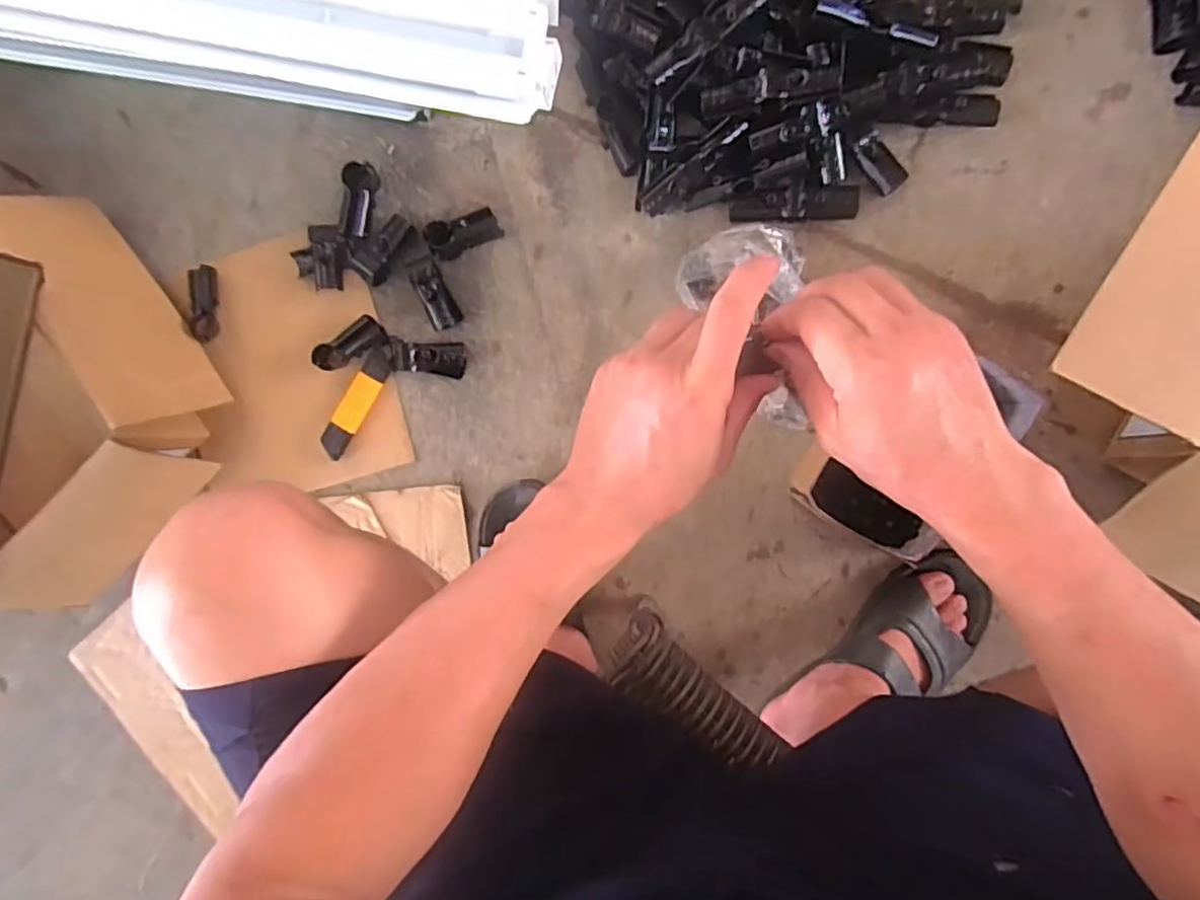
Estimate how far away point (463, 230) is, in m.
0.704
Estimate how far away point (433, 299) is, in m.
0.720
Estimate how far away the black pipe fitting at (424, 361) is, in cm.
72.7
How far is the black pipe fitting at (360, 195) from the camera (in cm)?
72.8
